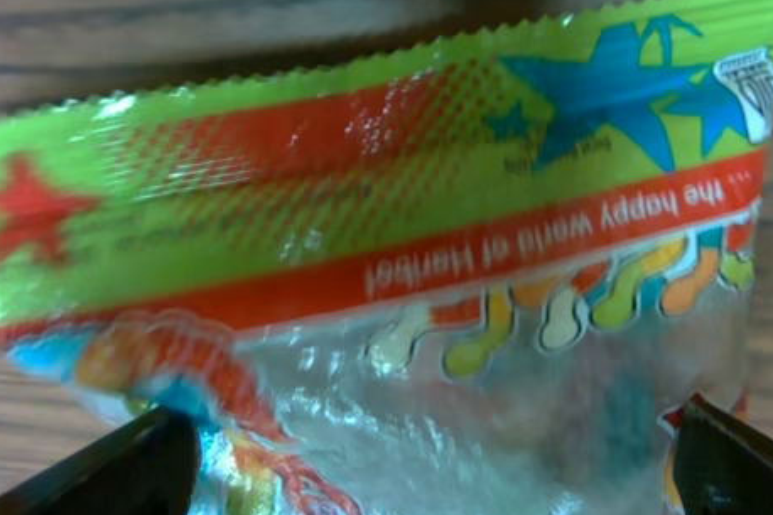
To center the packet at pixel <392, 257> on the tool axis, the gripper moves 0.007 m to the left and 0.029 m up.
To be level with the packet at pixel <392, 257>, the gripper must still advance 0.009 m.
